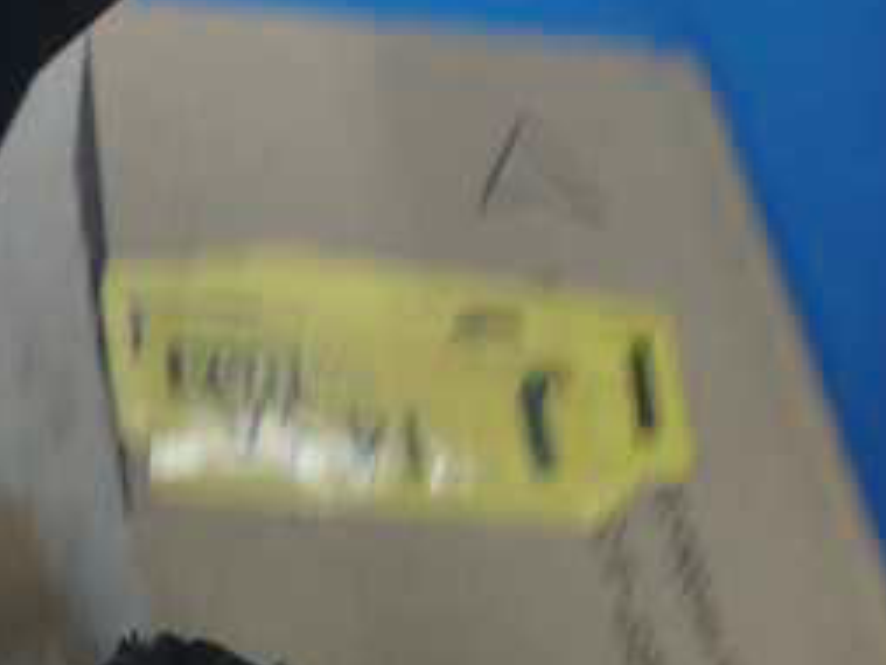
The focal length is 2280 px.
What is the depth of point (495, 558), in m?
0.220
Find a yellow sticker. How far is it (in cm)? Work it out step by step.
Position in the image: (404, 383)
Opposite edges: (110, 367), (683, 407)
Apparent span = sqrt((683 - 110)^2 + (407 - 367)^2) = 574 px
True span ≈ 6.0 cm
Depth = focal length * true span / apparent span = 2280 * 6.0 / 574 = 23.8 cm
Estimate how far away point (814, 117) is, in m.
0.440
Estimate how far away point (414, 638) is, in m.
0.212
